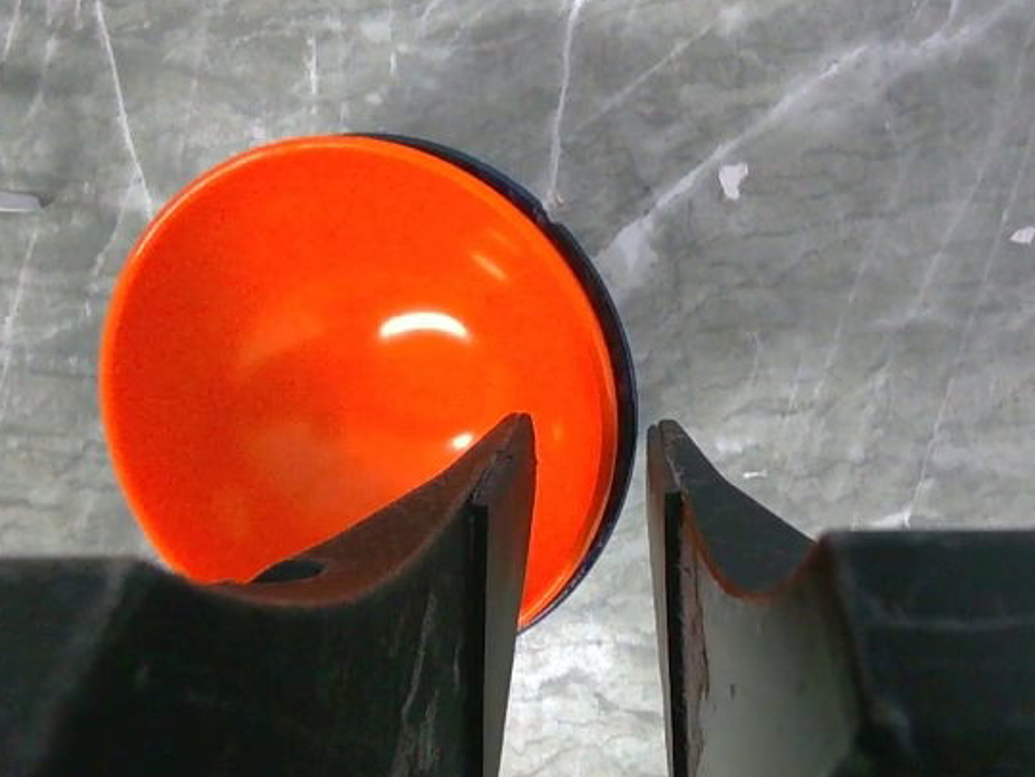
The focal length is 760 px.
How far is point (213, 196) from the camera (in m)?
0.15
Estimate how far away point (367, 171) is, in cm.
14.9
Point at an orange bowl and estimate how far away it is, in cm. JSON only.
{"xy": [342, 304], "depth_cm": 17.9}
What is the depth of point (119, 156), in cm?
23.0
